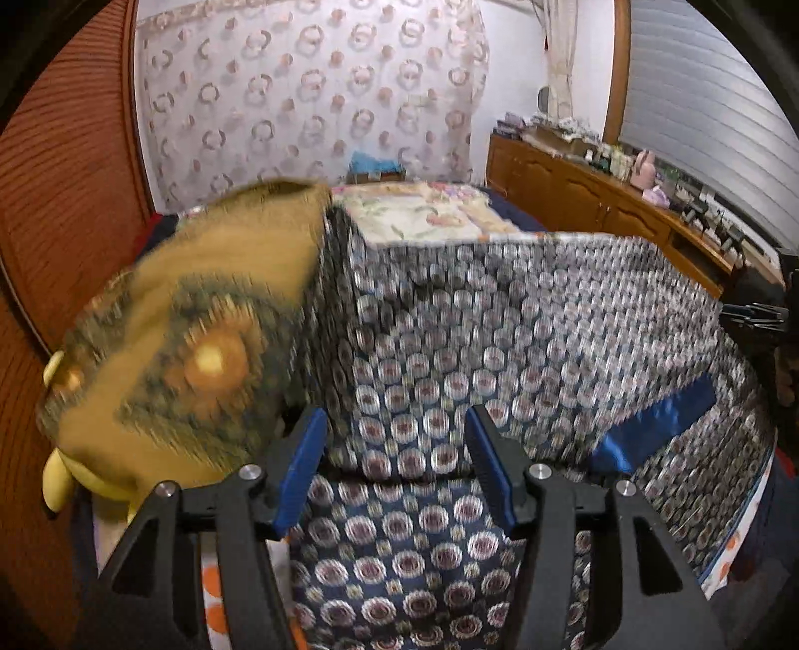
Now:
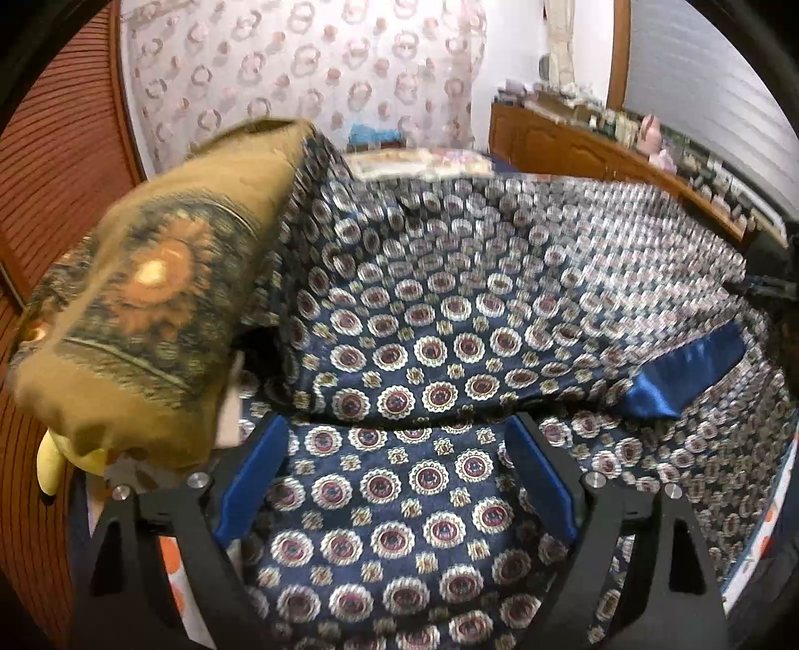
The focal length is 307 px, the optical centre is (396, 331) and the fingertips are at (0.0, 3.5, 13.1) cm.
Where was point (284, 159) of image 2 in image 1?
[310, 239]
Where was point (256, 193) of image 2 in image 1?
[290, 279]
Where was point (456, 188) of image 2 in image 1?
[459, 256]
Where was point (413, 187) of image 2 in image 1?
[421, 259]
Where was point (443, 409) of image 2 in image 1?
[446, 468]
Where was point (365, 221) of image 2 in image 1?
[381, 299]
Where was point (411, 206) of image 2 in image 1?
[420, 281]
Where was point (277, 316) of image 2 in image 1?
[312, 392]
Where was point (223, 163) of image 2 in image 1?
[255, 239]
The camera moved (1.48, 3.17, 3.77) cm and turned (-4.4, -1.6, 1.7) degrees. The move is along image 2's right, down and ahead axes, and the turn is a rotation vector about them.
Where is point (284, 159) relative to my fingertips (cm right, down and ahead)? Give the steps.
Match in image 1: (310, 239)
Lens distortion: too large to triangulate
Estimated depth ≈ 18.1 cm
Right of the camera ≈ -7.9 cm
Down from the camera ≈ -12.1 cm
From the fingertips = (right, down, depth) - fingertips = (-7.9, -12.1, 18.1) - (0.0, 3.5, 13.1) = (-7.9, -15.6, 5.0) cm
Is that point where the fingertips would close? no
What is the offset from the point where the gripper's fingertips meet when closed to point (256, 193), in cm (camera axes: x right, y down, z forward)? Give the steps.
Match in image 1: (290, 279)
Lens distortion: too large to triangulate
Estimated depth ≈ 14.9 cm
Right of the camera ≈ -8.0 cm
Down from the camera ≈ -7.8 cm
From the fingertips = (right, down, depth) - fingertips = (-8.0, -7.8, 14.9) - (0.0, 3.5, 13.1) = (-8.0, -11.3, 1.8) cm
Is that point where the fingertips would close? no
